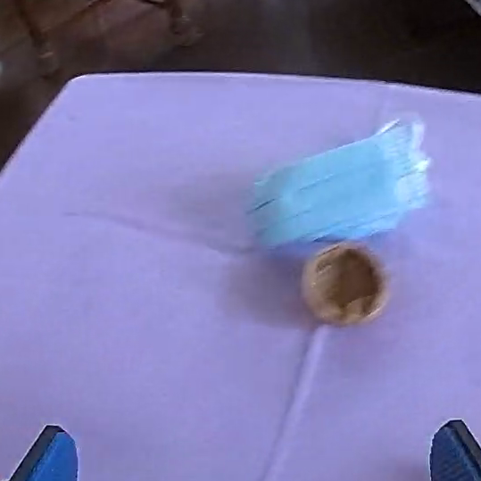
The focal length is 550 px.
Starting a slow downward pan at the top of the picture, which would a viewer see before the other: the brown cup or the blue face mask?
the blue face mask

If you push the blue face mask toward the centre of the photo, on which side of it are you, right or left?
right

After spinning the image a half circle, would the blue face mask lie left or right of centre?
left

